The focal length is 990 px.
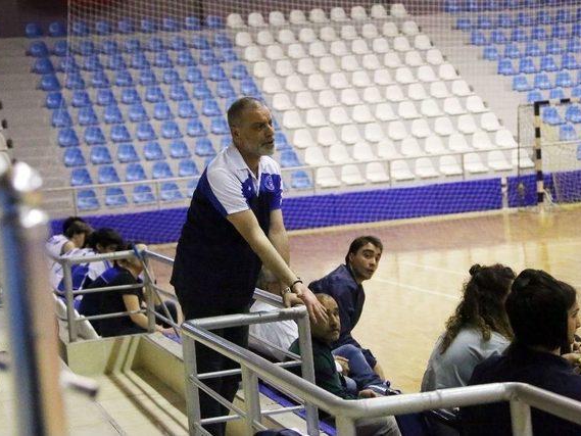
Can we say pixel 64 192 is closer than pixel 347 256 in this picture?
No

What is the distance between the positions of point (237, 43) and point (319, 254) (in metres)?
7.09

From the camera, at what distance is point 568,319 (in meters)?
2.49

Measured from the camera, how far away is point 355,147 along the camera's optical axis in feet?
56.9

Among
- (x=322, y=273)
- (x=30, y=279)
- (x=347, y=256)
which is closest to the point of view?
(x=30, y=279)

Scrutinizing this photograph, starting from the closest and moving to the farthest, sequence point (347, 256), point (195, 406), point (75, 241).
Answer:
point (195, 406) < point (347, 256) < point (75, 241)

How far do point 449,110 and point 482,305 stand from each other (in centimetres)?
1504

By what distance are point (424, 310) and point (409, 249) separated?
160 inches

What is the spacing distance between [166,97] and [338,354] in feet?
43.0

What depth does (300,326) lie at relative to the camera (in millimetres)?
3273

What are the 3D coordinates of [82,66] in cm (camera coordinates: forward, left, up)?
(1736, 364, 264)

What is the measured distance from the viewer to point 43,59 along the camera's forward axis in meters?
17.4

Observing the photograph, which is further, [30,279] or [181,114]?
[181,114]

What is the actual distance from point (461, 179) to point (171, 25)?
19.5ft

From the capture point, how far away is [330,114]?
58.9ft

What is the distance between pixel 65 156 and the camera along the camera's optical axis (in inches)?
632

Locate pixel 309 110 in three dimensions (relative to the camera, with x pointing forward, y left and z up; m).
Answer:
(17.90, -0.35, 1.94)

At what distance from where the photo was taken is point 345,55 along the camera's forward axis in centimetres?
1874

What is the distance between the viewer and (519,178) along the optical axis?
52.7 feet

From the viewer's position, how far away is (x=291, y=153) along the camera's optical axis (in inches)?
669

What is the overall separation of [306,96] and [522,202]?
4481 mm

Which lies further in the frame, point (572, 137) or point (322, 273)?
point (572, 137)

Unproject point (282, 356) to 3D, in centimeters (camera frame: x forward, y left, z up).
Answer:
(429, 4, -60)
